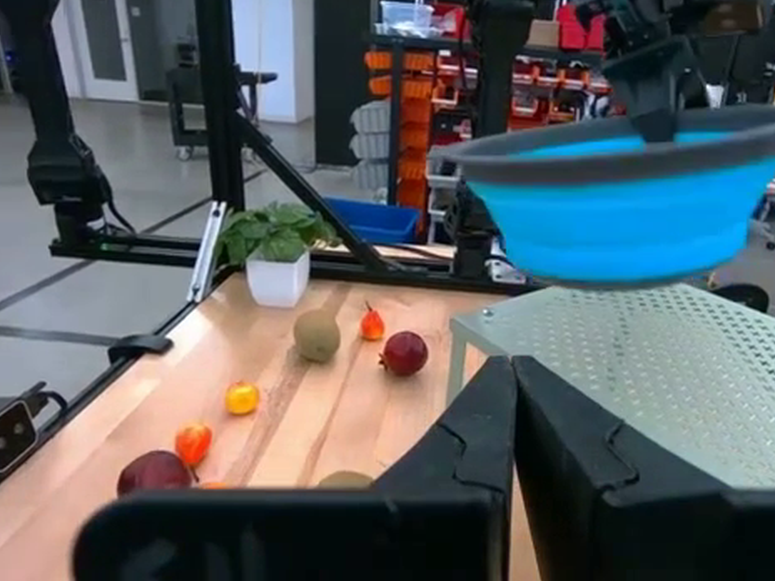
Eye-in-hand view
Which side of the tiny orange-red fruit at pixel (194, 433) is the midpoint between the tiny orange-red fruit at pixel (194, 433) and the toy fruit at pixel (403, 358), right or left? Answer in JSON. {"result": "right"}
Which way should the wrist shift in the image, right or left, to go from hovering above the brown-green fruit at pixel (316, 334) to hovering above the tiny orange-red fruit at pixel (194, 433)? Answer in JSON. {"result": "left"}
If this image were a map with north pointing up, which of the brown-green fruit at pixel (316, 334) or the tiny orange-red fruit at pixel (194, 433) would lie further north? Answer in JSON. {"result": "the brown-green fruit"}
